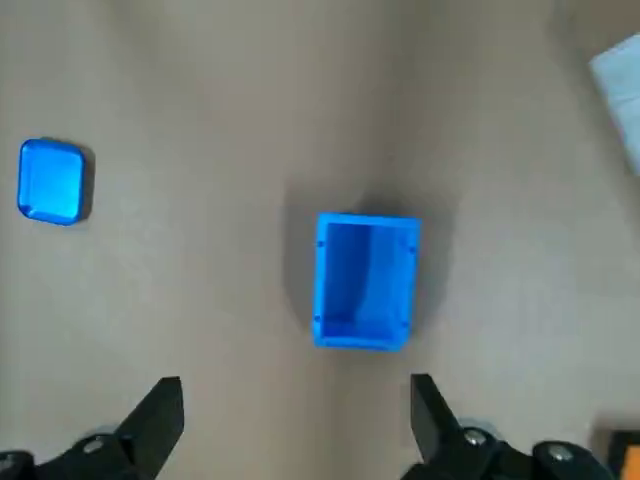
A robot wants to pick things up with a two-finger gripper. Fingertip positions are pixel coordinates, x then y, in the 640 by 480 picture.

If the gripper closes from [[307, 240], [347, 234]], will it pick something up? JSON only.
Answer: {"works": false, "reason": "off_balance"}

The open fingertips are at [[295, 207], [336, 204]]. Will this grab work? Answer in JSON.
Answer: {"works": false, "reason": "slips"}

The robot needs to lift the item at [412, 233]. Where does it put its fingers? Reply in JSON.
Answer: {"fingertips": [[390, 286], [417, 288]]}

